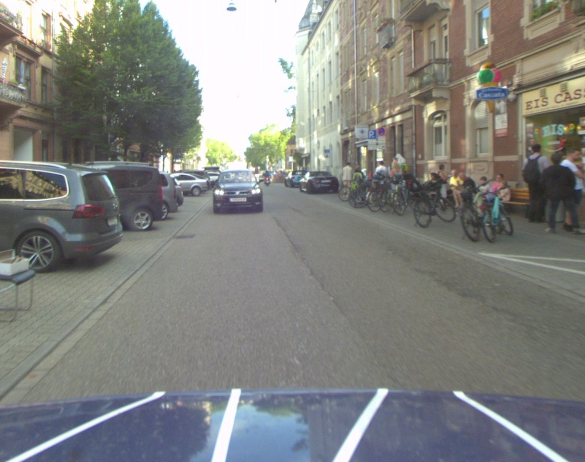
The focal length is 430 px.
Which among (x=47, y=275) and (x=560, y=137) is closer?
(x=47, y=275)

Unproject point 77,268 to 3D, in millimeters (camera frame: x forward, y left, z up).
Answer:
(6322, 3300, -554)

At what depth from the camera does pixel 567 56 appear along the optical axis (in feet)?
36.2

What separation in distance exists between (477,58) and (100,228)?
1361 centimetres

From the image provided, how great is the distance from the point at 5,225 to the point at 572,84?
12419 mm

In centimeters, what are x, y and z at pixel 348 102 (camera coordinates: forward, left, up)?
(3156, -386, 955)

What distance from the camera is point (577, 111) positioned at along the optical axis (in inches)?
430

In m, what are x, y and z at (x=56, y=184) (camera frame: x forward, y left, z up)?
(6.25, 3.68, 0.71)

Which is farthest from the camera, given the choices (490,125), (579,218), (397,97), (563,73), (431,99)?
(397,97)

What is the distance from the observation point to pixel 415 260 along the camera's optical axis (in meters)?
8.08

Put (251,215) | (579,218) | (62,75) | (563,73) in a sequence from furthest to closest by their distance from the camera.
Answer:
(62,75) → (251,215) → (563,73) → (579,218)

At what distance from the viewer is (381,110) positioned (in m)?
24.9

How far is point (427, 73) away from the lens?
1869 cm

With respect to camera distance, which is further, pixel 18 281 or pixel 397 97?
pixel 397 97

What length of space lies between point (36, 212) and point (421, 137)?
17.0 metres

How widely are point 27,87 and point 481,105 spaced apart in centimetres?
2327

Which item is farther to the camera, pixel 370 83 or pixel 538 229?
pixel 370 83

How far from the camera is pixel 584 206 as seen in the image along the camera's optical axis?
10.9m

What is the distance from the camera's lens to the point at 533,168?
11036mm

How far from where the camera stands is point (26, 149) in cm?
2338

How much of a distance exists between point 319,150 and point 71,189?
39.7 m

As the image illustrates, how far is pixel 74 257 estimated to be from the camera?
20.6 ft

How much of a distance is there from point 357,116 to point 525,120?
1768cm
